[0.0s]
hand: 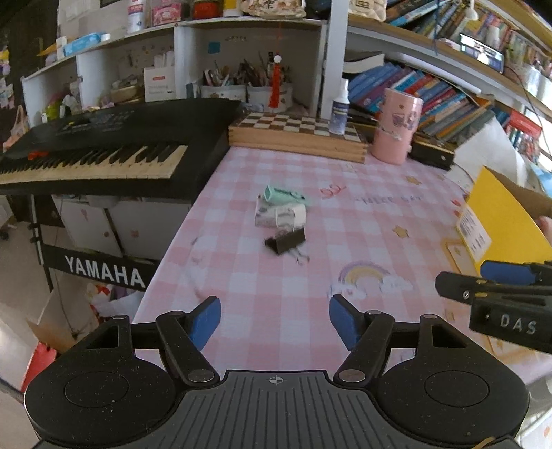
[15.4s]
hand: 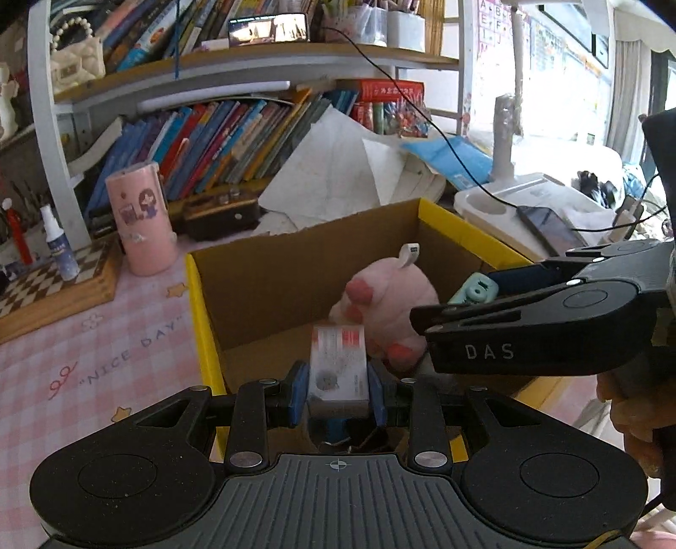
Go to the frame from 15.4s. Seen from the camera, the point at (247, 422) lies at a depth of 7.4cm.
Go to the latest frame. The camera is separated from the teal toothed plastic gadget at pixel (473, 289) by 18.2cm.
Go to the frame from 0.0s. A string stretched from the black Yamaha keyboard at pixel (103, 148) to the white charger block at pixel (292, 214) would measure 47.4cm.
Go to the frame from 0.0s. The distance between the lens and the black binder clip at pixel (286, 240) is 28.1cm.
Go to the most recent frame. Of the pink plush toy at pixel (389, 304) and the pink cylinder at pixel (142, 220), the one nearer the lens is the pink plush toy.
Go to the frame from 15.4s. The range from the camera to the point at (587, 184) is 122.5cm.
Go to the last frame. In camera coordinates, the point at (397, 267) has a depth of 23.5cm.
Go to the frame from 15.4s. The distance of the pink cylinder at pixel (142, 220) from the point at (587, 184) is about 185.8cm.
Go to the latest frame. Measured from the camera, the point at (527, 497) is 4.3cm away.
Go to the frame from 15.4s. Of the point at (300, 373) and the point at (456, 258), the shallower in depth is the point at (300, 373).
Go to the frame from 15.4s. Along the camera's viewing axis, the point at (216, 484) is 5.2cm out.
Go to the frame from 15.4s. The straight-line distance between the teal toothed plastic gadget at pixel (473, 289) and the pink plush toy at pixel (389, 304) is 6.6cm.
